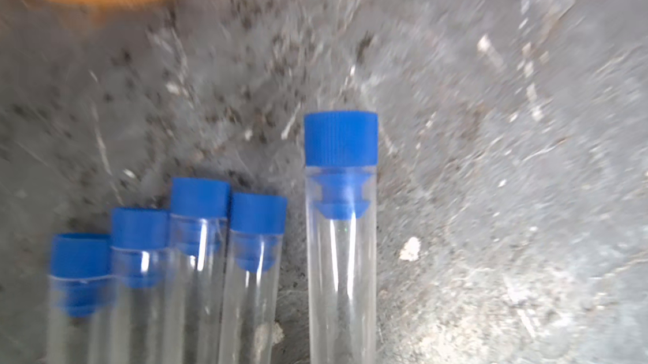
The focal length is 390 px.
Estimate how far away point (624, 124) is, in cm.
12.7
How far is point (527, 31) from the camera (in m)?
0.12
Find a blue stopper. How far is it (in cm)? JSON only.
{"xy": [202, 197], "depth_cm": 10.8}
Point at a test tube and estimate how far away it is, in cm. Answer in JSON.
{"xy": [255, 209], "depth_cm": 10.8}
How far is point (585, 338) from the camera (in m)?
0.13
